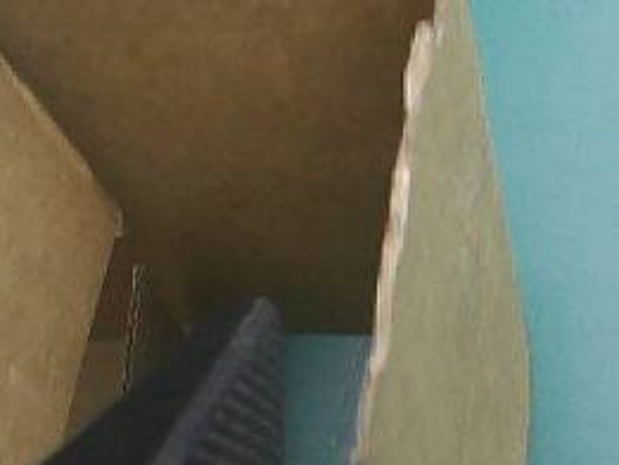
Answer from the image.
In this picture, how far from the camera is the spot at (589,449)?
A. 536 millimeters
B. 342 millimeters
B.
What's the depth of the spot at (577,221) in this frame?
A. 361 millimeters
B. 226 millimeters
A.
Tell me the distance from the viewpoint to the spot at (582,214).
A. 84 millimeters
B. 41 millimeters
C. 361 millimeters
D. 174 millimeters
C.
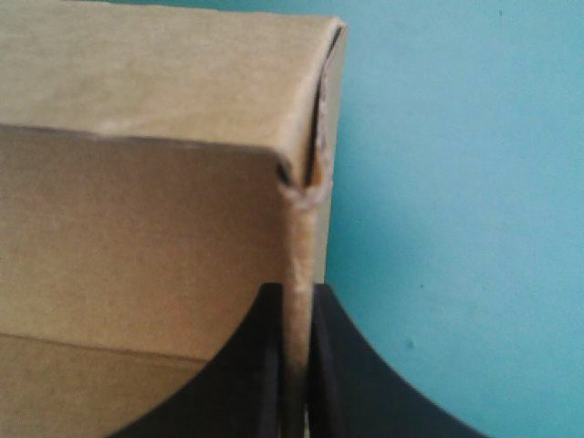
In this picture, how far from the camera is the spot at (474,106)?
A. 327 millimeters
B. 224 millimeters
B.
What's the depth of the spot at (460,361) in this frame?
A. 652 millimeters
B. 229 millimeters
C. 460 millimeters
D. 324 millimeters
B.
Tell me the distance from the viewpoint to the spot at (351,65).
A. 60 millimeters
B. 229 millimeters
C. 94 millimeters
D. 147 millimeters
B.
